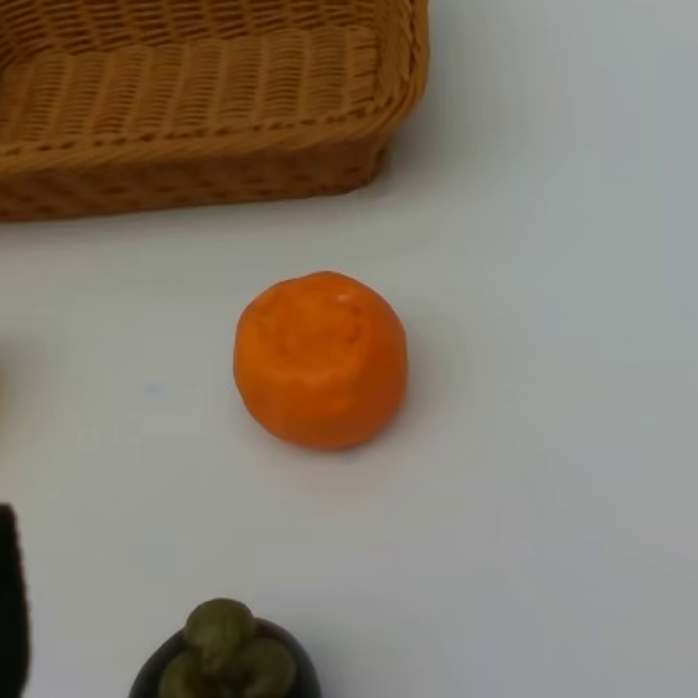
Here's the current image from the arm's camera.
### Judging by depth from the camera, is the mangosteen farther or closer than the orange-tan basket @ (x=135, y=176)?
closer

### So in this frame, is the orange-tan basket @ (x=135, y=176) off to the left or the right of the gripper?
left

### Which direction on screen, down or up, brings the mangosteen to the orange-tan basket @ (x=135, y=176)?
up

